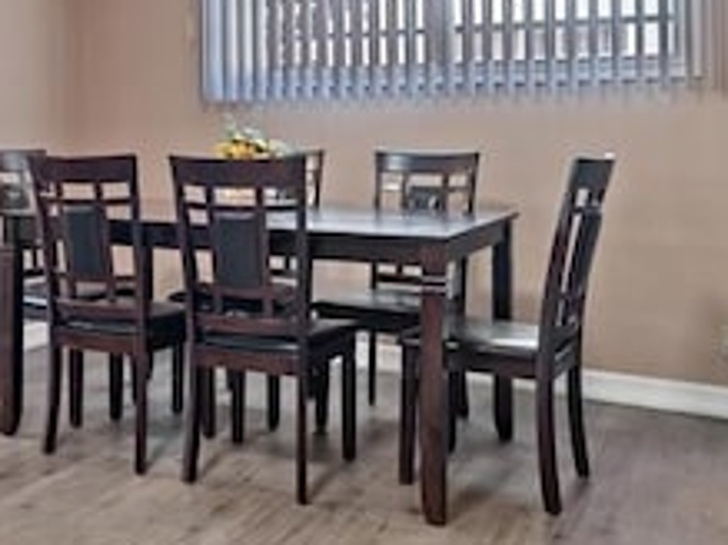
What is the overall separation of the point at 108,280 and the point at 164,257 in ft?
6.41

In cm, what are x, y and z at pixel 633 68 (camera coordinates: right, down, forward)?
(105, -83, 427)

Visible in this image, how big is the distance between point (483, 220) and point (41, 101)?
2762mm

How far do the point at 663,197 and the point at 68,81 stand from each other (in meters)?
3.00

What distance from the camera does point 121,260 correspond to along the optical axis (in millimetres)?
4693

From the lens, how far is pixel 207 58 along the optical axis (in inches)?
197

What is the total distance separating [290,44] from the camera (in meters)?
4.80

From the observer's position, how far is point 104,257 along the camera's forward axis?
11.1 feet

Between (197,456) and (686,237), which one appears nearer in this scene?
(197,456)

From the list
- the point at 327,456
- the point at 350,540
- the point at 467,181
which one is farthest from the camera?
the point at 467,181

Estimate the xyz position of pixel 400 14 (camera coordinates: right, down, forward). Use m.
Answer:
(0.15, -1.15, 4.59)

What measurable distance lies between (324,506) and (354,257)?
0.73 metres

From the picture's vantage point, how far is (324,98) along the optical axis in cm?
482

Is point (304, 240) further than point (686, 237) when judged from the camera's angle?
No

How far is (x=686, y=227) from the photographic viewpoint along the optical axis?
14.3ft

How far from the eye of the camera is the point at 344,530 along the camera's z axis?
2938mm

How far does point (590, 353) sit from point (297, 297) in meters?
1.86

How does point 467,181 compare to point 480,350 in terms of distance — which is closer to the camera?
point 480,350

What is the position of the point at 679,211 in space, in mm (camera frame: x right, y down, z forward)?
(1217, -263, 4352)

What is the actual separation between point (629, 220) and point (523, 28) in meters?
0.89

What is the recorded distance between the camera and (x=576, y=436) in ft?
11.5

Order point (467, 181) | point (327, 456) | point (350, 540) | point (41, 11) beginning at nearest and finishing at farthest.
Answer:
1. point (350, 540)
2. point (327, 456)
3. point (467, 181)
4. point (41, 11)

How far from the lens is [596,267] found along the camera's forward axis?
4.50m
